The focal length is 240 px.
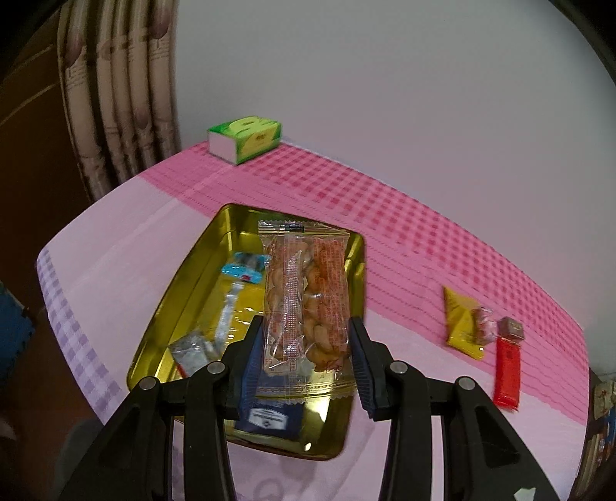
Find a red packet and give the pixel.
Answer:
(508, 369)

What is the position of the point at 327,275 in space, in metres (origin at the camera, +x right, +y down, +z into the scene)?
(0.010, 0.007, 0.126)

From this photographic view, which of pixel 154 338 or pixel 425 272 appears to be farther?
pixel 425 272

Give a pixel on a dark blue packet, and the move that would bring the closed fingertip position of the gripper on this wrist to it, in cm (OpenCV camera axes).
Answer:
(269, 418), offset (-3.1, 8.8, 3.0)

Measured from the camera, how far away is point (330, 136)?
0.464 meters

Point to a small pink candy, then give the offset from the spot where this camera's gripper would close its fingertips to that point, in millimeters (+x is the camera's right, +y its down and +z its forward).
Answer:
[482, 321], offset (224, 39, 106)

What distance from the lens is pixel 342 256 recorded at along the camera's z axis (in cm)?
13.4

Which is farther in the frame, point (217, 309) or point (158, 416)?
point (217, 309)

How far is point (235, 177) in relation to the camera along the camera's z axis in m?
0.399

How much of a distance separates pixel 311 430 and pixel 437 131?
0.484m

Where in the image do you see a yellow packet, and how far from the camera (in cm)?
(460, 319), 25.4 cm

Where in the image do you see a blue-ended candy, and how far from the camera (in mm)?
(246,268), 245 mm

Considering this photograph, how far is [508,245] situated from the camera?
37.3 centimetres

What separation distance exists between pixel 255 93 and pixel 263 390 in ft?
2.046

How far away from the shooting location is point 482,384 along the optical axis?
21.6cm

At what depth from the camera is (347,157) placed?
478 mm

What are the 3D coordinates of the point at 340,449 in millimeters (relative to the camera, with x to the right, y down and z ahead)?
(24, 134, 130)

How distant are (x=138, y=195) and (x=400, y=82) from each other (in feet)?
1.698

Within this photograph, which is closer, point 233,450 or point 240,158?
point 233,450

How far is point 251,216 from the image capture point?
28.3 centimetres

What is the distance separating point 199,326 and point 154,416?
7.22 inches

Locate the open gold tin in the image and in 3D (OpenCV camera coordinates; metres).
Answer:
(184, 278), at (-0.122, 0.015, 0.213)

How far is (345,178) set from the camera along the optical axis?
0.450 meters
